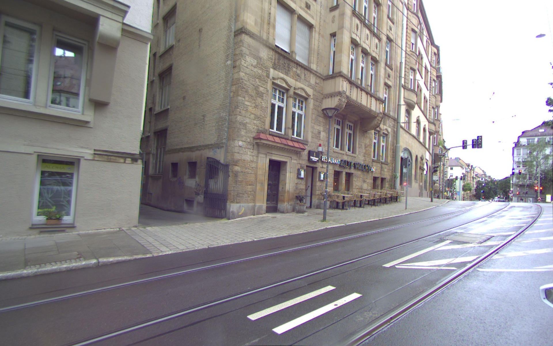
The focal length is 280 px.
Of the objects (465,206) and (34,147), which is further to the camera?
(465,206)

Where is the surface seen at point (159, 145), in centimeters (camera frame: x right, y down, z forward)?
(-703, -171, 1681)

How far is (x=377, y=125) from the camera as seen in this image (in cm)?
2031

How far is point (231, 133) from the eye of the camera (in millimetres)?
10783

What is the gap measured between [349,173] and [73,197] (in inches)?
560

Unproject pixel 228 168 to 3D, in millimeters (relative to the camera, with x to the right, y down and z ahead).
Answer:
(-1898, -241, 10749)

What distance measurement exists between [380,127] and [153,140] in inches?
612

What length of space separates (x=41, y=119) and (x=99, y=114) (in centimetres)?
126

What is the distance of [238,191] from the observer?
1095 cm

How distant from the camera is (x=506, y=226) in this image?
948 centimetres

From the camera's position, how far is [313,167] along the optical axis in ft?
48.6

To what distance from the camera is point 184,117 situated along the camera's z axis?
46.1ft

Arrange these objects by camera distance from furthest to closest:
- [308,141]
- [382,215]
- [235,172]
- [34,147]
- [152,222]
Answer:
[308,141]
[382,215]
[235,172]
[152,222]
[34,147]

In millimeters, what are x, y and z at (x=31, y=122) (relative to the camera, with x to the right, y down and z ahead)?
(-6017, -1220, 6916)

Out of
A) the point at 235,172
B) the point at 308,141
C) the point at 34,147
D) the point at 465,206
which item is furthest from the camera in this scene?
the point at 465,206

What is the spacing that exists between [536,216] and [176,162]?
16.7 metres

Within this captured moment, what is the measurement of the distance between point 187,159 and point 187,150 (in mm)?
442

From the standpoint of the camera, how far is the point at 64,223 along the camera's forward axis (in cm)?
747

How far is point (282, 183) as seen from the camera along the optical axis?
1294 centimetres

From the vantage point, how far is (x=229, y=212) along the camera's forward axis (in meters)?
10.6

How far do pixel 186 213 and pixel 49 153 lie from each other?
577cm

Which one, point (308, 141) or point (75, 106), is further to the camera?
point (308, 141)

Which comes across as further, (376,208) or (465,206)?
(465,206)
